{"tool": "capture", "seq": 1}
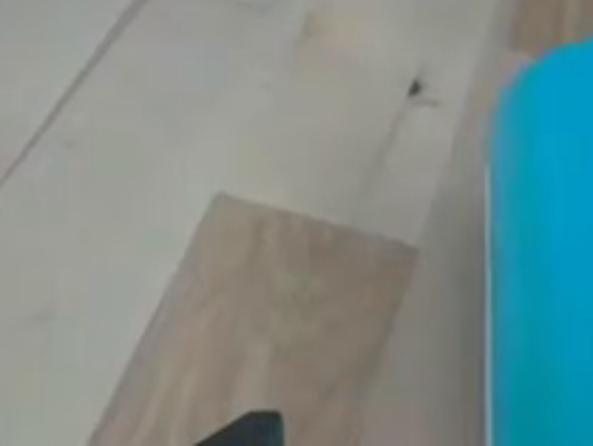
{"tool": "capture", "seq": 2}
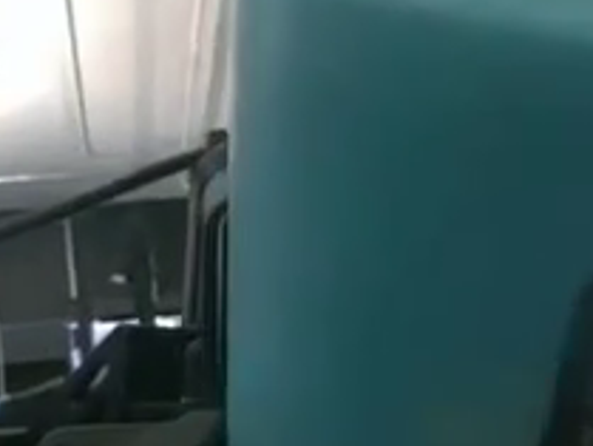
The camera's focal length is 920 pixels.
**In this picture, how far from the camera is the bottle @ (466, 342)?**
about 2.8in

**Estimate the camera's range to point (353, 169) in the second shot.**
about 2.7in

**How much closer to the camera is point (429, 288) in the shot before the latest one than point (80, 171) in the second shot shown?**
175.8in

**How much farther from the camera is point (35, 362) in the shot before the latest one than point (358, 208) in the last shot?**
4.3in

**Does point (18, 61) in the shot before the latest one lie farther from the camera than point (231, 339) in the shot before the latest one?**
yes

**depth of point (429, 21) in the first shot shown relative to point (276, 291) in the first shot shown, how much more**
about 2.4in

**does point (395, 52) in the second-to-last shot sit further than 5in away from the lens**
yes

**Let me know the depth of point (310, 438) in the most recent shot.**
about 3.2in

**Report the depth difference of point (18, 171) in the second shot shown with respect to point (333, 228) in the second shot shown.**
about 175.5in

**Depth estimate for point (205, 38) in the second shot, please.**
about 150.2in

